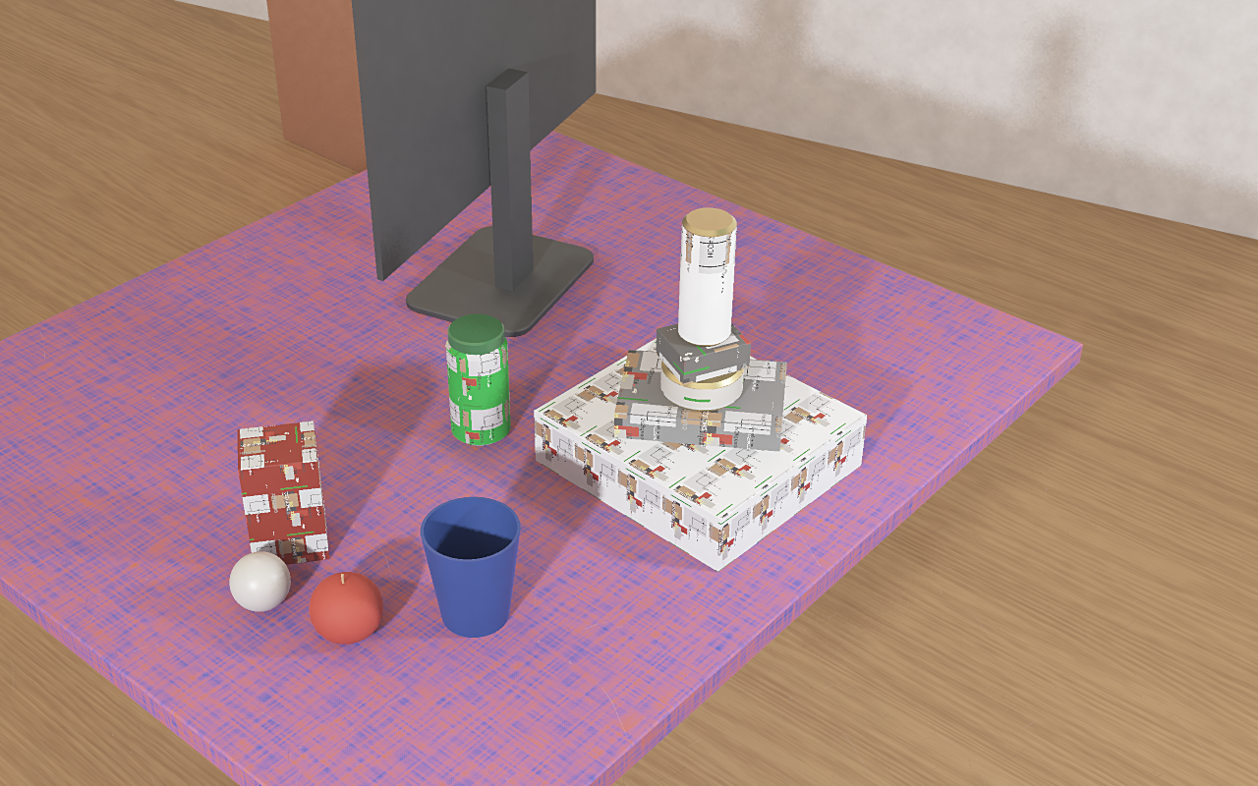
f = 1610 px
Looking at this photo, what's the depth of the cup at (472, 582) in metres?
About 1.45 m.
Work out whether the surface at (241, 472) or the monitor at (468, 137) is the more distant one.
The monitor at (468, 137).
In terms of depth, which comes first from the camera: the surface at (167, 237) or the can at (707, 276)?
The can at (707, 276).
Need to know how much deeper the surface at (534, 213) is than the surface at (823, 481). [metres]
About 0.49 m.
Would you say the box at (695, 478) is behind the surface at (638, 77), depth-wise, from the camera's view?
No.
